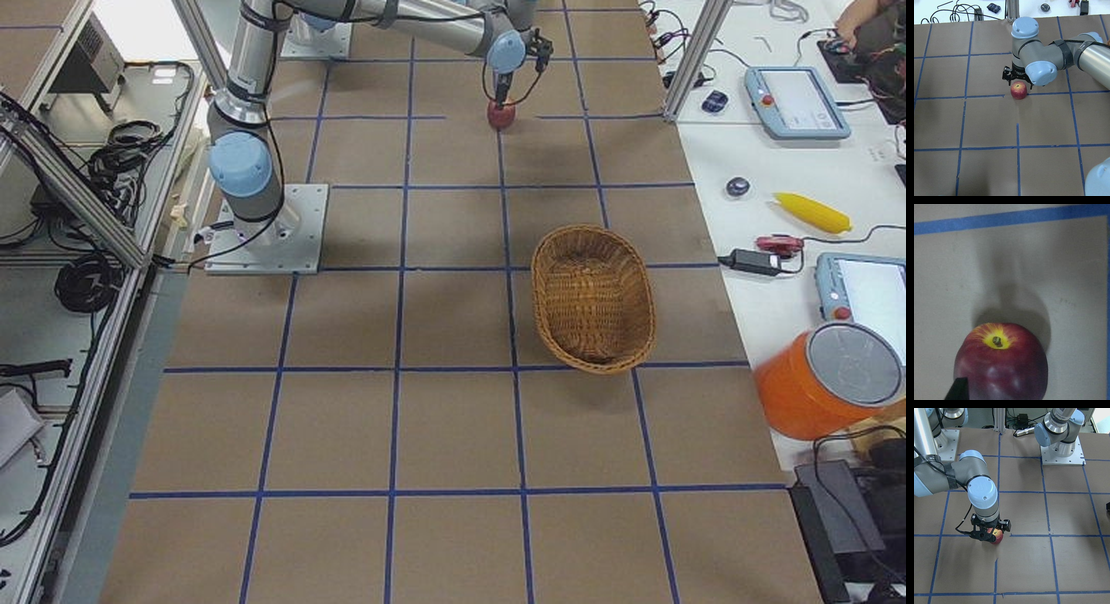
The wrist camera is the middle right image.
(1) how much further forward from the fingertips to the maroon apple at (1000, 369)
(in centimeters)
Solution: 1.4 centimeters
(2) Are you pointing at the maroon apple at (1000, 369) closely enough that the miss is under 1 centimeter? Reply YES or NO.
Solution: NO
